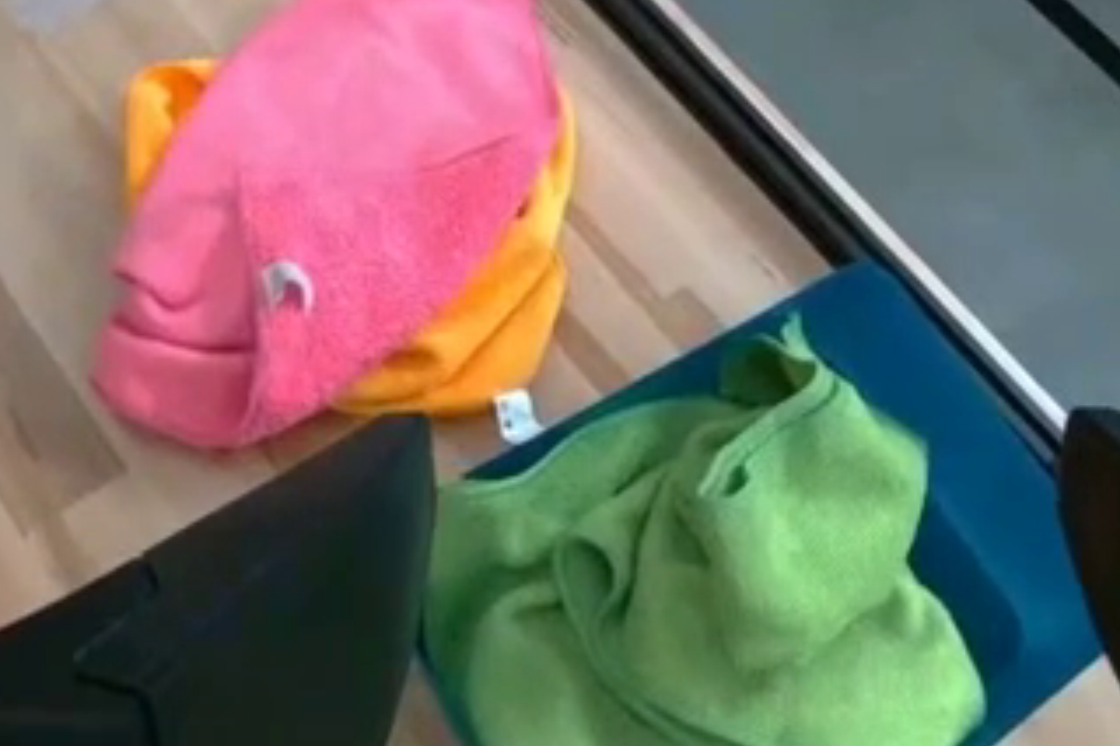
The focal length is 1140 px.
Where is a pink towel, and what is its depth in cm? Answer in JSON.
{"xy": [348, 169], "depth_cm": 50.0}
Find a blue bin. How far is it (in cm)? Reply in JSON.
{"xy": [995, 572], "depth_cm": 48.5}
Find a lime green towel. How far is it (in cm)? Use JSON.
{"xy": [698, 653], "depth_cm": 38.5}
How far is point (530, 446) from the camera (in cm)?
42.6
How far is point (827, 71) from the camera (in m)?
1.808
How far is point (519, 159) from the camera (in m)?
0.514
